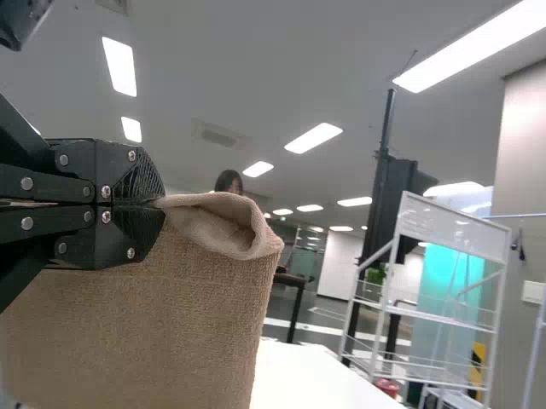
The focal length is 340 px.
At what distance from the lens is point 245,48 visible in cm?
297.1

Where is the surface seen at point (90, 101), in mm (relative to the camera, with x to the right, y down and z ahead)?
(-2813, -1530, 5044)

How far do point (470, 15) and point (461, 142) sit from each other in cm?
192.9

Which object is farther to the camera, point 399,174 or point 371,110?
point 371,110

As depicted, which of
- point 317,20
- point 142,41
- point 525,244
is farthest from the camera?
point 142,41

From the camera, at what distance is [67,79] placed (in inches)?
174.21

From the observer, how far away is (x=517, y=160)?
2.197 meters

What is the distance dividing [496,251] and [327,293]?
21.781 ft

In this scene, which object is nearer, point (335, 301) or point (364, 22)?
point (364, 22)

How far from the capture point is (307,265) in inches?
306.70

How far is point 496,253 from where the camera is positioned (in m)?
1.700

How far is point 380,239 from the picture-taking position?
2.178 meters

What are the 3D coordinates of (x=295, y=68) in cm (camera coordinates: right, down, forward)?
(17.4, -124.6, 310.7)

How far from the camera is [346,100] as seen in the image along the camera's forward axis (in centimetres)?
345.4

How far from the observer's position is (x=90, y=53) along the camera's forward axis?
3612 millimetres

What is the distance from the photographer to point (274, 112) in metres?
4.085

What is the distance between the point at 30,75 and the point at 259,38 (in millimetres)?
3698

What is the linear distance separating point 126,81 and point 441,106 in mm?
3560

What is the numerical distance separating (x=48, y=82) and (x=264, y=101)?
3.195 m

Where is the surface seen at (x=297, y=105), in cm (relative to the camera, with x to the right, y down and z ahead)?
(22.9, -109.5, 376.8)

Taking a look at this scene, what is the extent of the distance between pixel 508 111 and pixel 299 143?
2.643 m

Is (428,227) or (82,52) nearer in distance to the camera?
(428,227)

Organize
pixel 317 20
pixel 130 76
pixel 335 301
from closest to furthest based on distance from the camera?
pixel 317 20 → pixel 130 76 → pixel 335 301
